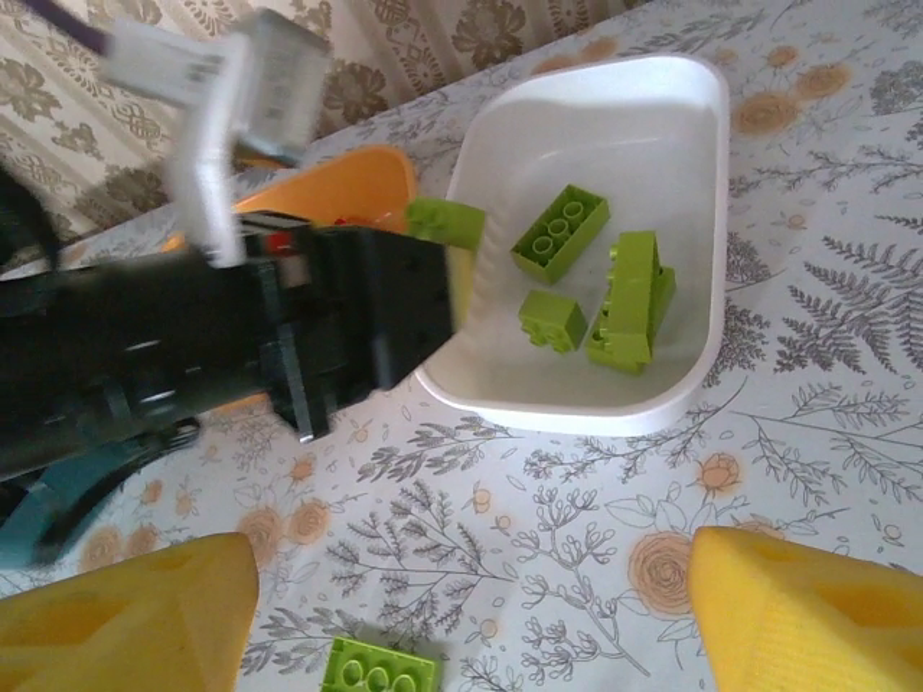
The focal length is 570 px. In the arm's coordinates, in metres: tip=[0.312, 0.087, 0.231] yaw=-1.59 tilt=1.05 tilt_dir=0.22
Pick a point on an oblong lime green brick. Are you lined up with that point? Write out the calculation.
Oblong lime green brick: pixel (378, 672)
Where the gripper would land if lowered vertically: (651, 646)
Gap right in the image: about -0.140 m
Gap up in the image: about -0.007 m
Image right, in the arm's axes = (cos(yaw), sin(yaw)) = (cos(-1.59), sin(-1.59)) = (-0.019, -1.000)
Image up, in the arm's axes = (-sin(yaw), cos(yaw)) = (1.000, -0.019)
Move = gap right * image right + gap up * image up = -0.140 * (-0.019, -1.000) + (-0.007) * (1.000, -0.019) = (-0.004, 0.140) m
New position = tip + move = (0.312, 0.087) + (-0.004, 0.140) = (0.308, 0.227) m
Distance to move = sqrt((-0.004)^2 + 0.140^2) = 0.140 m
Lined up (within 0.02 m)? 0.140 >= 0.02, so no
